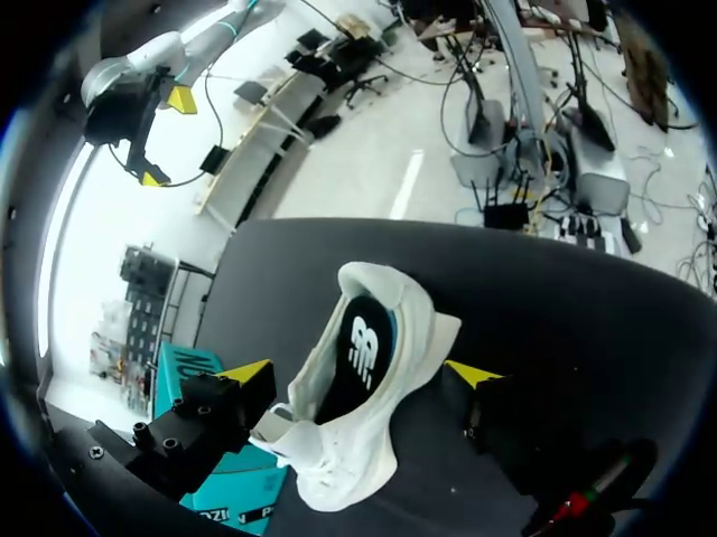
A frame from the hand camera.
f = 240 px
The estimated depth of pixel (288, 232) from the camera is 0.5 meters.
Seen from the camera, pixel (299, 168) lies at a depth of 2.5 meters.
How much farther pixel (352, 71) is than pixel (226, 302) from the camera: 1.6 meters.
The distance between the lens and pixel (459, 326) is 0.2 meters.
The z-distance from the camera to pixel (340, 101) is 2.7 meters.
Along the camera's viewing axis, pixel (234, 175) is 2.6 meters out.
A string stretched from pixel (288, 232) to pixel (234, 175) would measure 2.9 meters.
